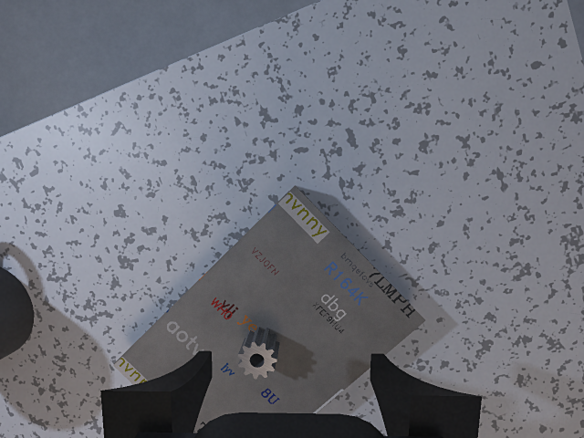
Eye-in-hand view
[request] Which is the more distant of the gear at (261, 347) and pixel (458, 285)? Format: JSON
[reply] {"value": "pixel (458, 285)"}
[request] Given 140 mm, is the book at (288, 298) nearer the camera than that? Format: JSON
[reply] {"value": false}
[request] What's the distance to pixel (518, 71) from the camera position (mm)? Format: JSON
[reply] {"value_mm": 207}
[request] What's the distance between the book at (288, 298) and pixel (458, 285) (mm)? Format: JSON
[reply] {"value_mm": 145}
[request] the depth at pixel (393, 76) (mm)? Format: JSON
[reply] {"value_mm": 212}
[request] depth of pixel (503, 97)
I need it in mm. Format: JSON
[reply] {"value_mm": 210}
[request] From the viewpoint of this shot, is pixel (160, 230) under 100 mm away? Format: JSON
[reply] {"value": false}
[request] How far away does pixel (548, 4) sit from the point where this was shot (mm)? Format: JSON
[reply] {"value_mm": 201}
